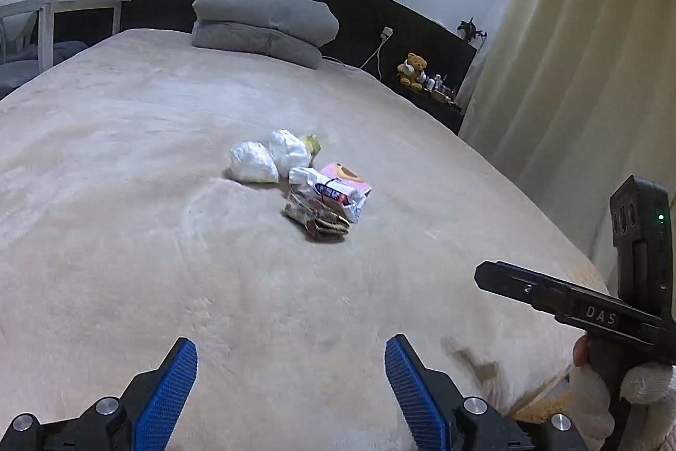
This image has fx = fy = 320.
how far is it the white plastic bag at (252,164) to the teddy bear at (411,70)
Approx. 203.2cm

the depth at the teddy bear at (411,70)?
Approx. 178.0cm

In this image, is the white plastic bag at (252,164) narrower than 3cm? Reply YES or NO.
NO

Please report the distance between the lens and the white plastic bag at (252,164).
Approx. 34.2cm

